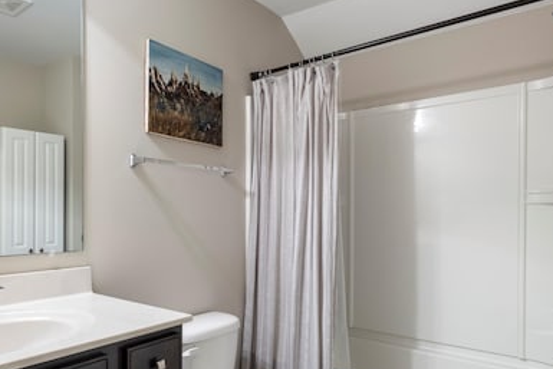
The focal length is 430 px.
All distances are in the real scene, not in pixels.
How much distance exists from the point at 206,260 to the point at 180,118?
70cm

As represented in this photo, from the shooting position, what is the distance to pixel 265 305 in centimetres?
217

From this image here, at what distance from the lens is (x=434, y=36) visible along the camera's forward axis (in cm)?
270

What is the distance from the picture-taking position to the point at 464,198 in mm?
2530

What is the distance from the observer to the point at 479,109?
2.51 metres

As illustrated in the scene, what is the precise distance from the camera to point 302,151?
2095 mm

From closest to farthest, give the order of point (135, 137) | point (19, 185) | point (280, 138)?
point (19, 185) < point (135, 137) < point (280, 138)

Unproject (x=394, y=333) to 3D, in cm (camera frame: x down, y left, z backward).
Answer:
(89, -67, -261)

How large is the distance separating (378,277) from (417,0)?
5.12 ft

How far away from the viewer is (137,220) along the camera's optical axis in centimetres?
170

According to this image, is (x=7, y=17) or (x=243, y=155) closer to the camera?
(x=7, y=17)

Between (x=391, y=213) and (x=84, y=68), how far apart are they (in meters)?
1.91

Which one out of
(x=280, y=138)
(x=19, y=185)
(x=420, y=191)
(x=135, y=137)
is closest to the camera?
(x=19, y=185)

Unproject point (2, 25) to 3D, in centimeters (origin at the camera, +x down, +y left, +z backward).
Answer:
(-53, 91, -131)

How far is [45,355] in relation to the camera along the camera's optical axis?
0.81m

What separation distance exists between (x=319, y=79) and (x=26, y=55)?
1266 millimetres

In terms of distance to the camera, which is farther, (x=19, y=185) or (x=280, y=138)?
(x=280, y=138)

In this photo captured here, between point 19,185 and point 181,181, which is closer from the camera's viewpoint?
point 19,185

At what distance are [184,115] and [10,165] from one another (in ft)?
2.76

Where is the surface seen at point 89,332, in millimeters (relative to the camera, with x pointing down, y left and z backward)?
(370, 466, -983)

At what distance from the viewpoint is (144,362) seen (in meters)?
1.05

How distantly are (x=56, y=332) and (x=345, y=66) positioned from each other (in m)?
2.46

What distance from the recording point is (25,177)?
1.33m
